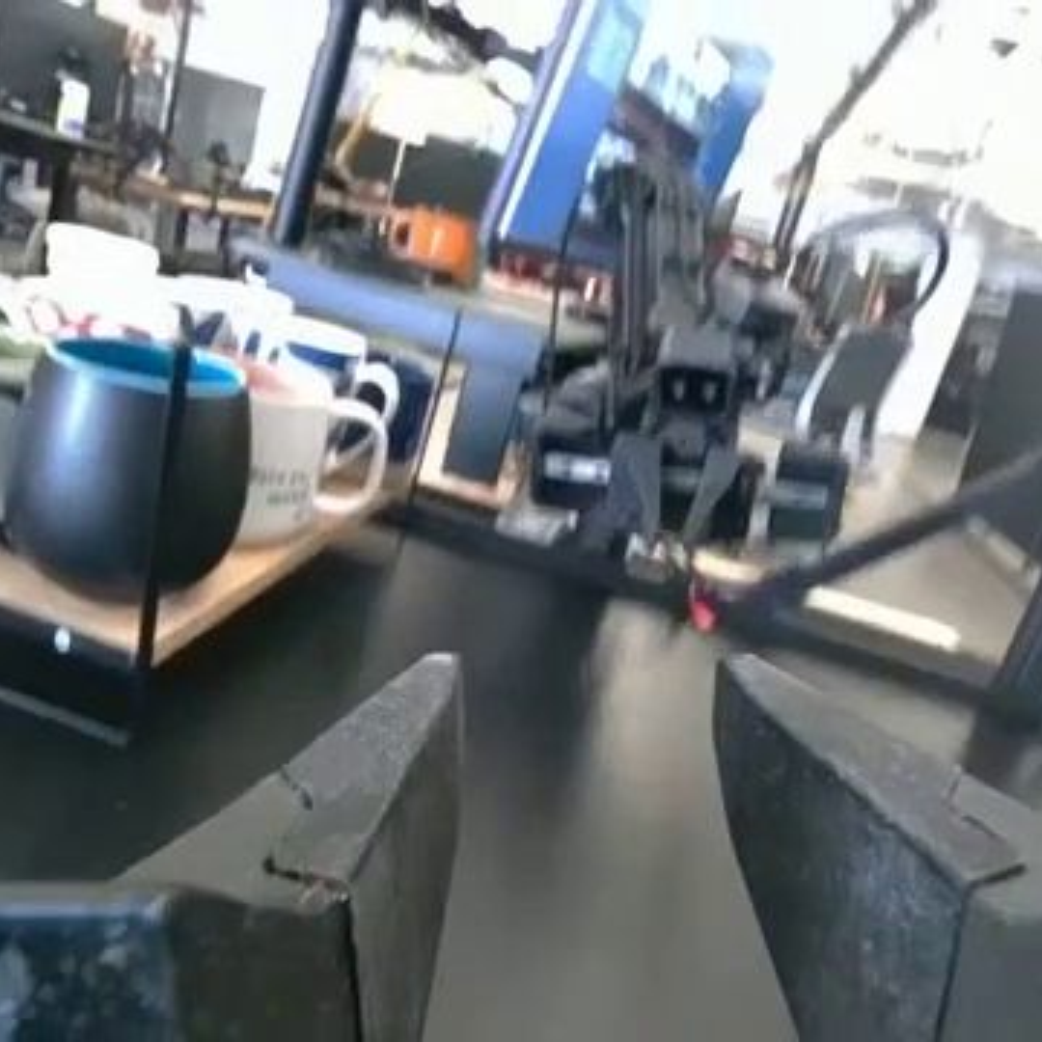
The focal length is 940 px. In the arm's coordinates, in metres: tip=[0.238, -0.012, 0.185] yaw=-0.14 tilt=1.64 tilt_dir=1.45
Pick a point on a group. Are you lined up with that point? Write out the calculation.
Group: at (123, 435)
Spot straight below the gripper: below the image
Gap right in the image ~ -0.152 m
Gap up in the image ~ 0.266 m
Image right, in the arm's axes = (cos(yaw), sin(yaw)) = (cos(-0.14), sin(-0.14)) = (0.990, -0.140)
Image up, in the arm's axes = (-sin(yaw), cos(yaw)) = (0.140, 0.990)
Move = gap right * image right + gap up * image up = -0.152 * (0.990, -0.140) + 0.266 * (0.140, 0.990) = (-0.113, 0.285) m
Goal = tip + move = (0.238, -0.012) + (-0.113, 0.285) = (0.125, 0.273) m
Distance to move = sqrt((-0.113)**2 + 0.285**2) = 0.307 m
Lined up (within 0.02 m)? 0.307 >= 0.02, so no
